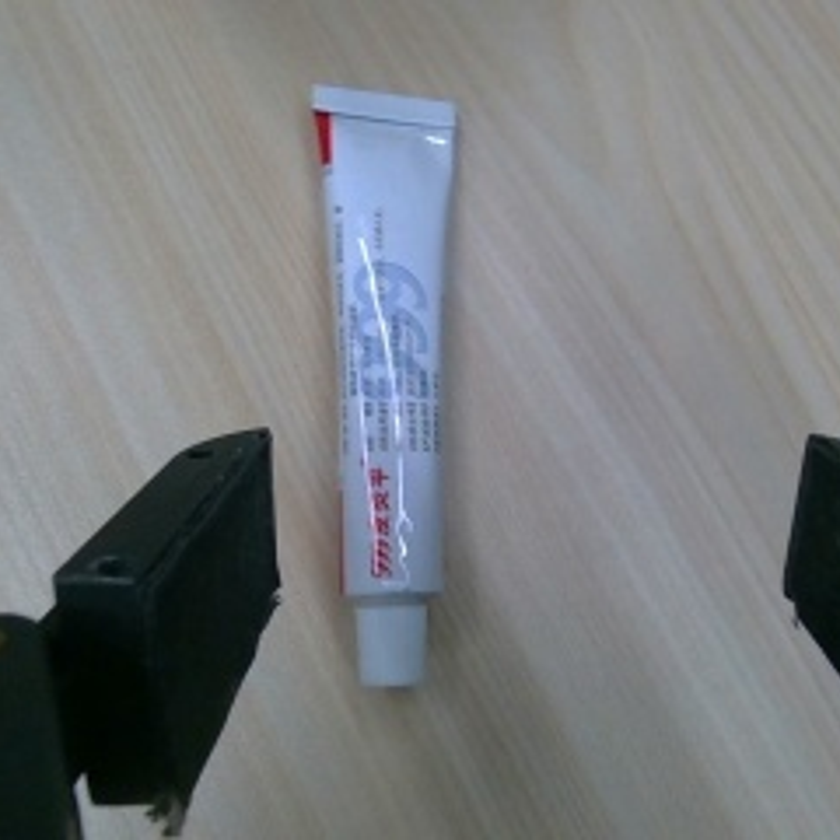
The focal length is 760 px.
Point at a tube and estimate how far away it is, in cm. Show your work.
Position in the image: (383, 131)
Endpoints: (383, 96), (383, 684)
Size in pixels = 684 - 96 = 588 px
Real size ≈ 13.3 cm
Depth = focal length · real size / size in pixels = 760 · 13.3 / 588 = 17.2 cm
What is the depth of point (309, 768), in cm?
16.0
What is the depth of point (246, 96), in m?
0.183
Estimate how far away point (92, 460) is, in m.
0.164
